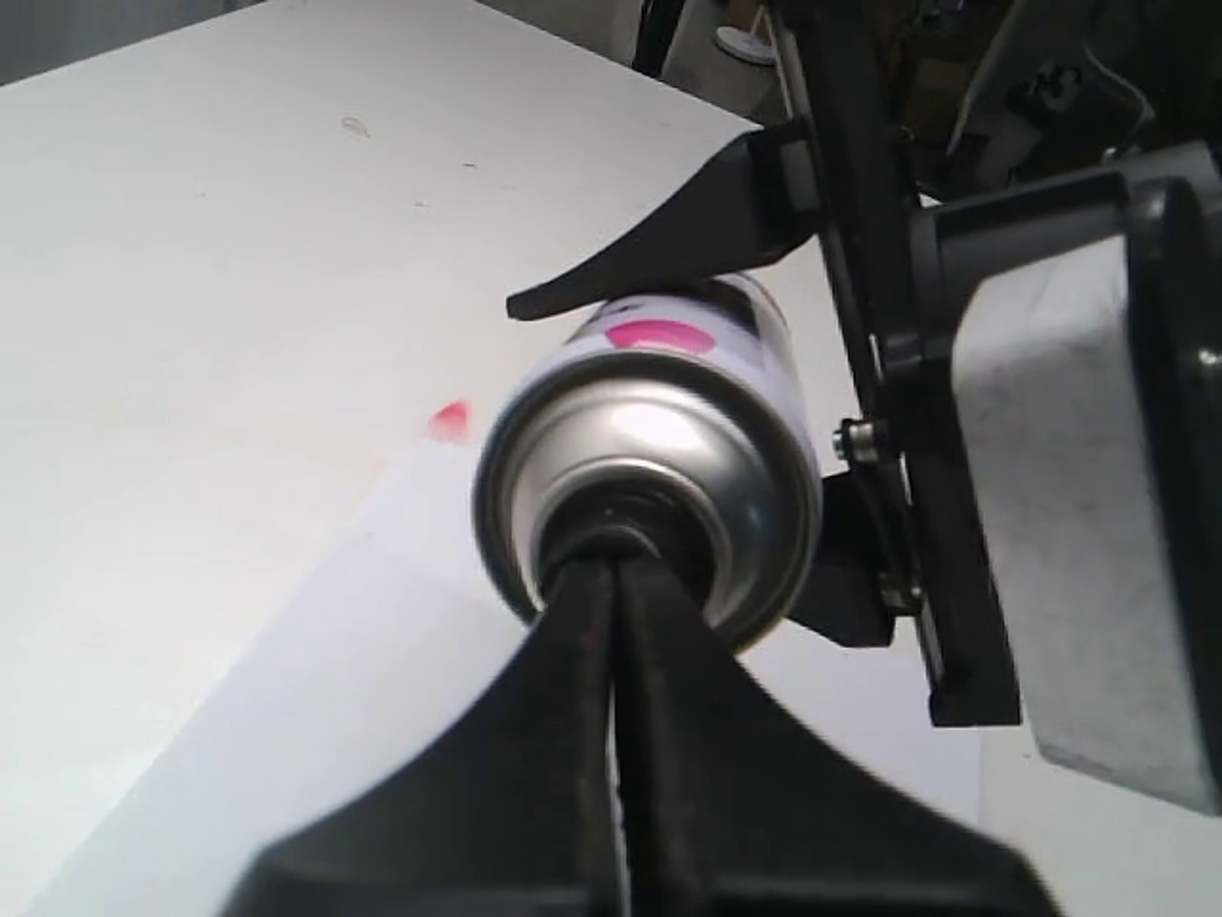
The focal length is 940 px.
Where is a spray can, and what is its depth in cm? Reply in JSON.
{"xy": [650, 476], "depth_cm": 13.6}
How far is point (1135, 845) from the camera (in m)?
0.323
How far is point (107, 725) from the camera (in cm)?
25.7
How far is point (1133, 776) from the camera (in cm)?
12.5
